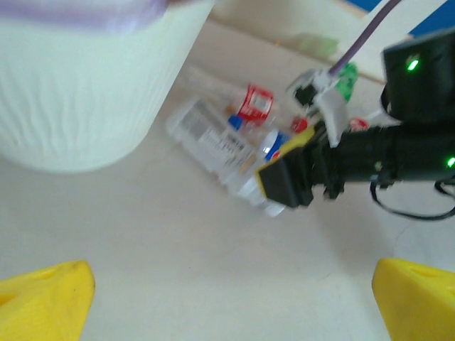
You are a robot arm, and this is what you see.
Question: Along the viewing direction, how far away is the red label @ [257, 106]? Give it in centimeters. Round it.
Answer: 43 centimeters

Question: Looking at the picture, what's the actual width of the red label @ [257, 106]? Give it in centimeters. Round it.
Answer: 4 centimeters

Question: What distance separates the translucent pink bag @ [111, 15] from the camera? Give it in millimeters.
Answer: 142 millimeters

